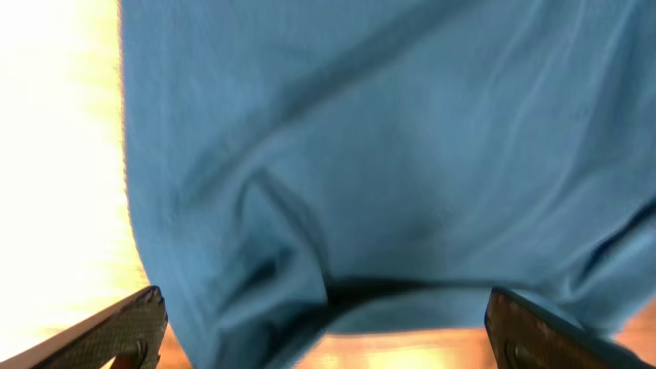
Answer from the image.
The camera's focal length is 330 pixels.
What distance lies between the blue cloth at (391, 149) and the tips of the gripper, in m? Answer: The blue cloth at (391, 149) is 0.151 metres away.
